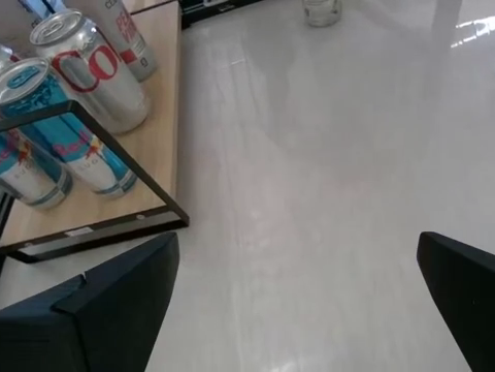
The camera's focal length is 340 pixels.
the silver-and-blue canned beverage near x=23, y=89 left or right of hand: Left.
gripper advance needed to reach the silver-and-blue canned beverage near x=23, y=89: 155 mm.
